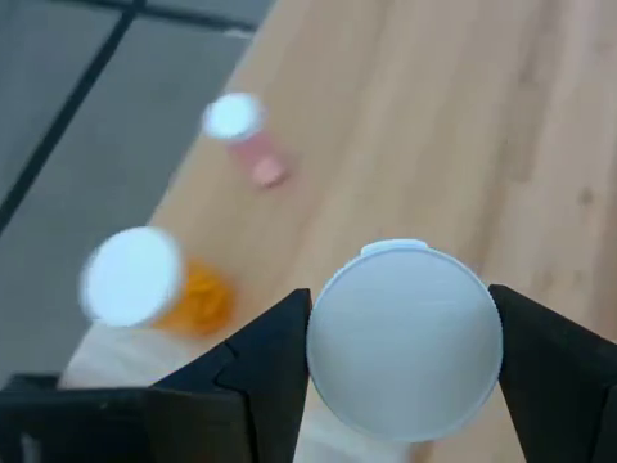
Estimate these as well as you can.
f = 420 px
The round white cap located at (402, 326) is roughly 0.04 meters across.
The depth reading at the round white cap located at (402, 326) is 0.09 meters.
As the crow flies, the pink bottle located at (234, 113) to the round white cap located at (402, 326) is 0.16 meters.
